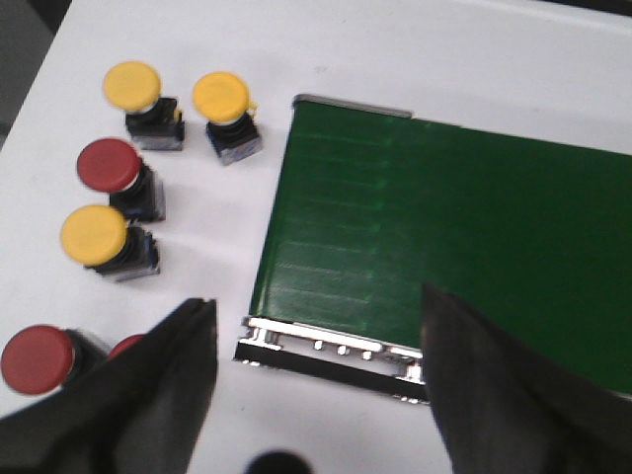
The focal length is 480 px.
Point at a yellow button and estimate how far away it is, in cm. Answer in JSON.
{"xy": [95, 229], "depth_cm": 28.8}
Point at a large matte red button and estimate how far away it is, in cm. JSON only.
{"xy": [109, 163], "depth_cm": 30.2}
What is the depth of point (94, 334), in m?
0.341
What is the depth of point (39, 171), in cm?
38.2
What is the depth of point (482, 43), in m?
0.423
